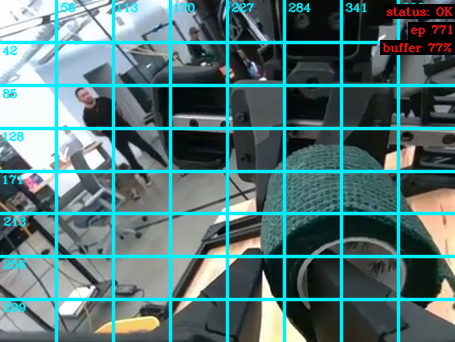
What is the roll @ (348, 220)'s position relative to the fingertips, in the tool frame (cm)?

right: 1.5, up: 1.7, back: 0.7

